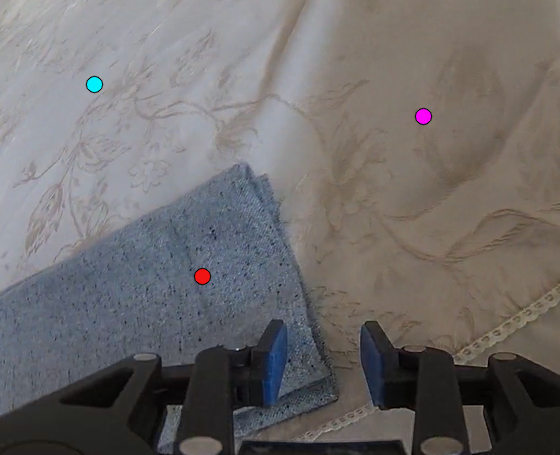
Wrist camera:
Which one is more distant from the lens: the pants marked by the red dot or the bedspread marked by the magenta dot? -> The pants
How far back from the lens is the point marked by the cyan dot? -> 14.5 inches
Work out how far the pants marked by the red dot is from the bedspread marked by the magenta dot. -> 5.6 inches
